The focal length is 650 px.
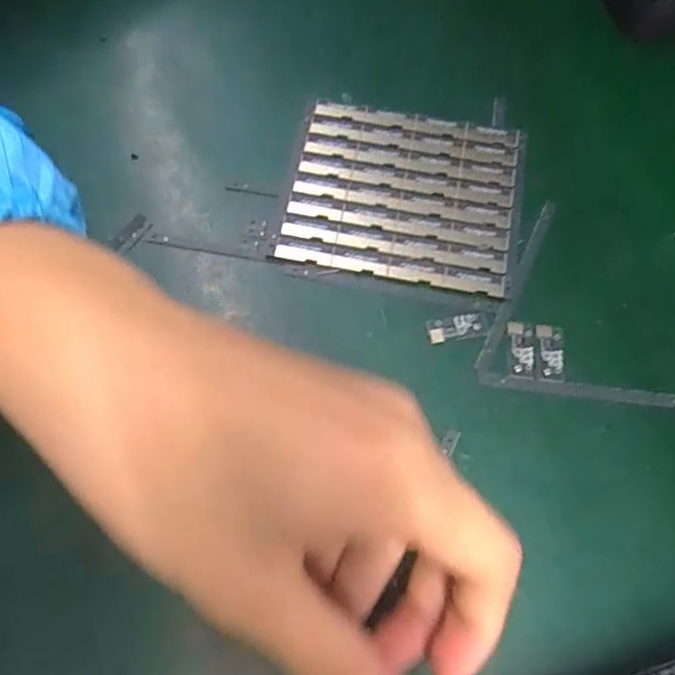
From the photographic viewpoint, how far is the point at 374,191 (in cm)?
30.4

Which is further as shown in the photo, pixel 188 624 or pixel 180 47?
pixel 180 47

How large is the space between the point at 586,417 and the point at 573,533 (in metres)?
0.047

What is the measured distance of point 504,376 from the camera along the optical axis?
0.270 m

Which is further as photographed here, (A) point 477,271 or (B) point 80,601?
(A) point 477,271

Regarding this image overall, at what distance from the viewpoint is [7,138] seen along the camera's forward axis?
7.95 inches

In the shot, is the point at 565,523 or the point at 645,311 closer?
the point at 565,523

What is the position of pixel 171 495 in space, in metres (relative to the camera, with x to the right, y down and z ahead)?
(-0.040, 0.038, 0.155)

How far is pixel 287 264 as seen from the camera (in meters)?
0.288

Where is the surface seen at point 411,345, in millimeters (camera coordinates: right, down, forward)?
(32, 3, 275)

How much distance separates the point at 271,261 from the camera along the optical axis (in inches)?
11.35

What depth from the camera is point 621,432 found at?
26.3cm

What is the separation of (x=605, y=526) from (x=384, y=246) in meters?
0.147

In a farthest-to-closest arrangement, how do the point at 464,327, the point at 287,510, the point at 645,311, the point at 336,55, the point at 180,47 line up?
the point at 645,311
the point at 336,55
the point at 180,47
the point at 464,327
the point at 287,510

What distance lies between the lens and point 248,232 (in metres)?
0.293

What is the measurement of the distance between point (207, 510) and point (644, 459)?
0.187 m

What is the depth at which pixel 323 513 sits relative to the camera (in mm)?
157

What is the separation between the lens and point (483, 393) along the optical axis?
0.876 feet

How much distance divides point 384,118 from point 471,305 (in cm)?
10.9

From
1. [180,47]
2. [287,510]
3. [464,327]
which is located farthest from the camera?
[180,47]

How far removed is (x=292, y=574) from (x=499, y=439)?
0.416 ft

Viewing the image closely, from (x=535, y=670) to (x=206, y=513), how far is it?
0.145 m

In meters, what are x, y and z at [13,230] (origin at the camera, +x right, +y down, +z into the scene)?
(-0.092, -0.031, 0.184)
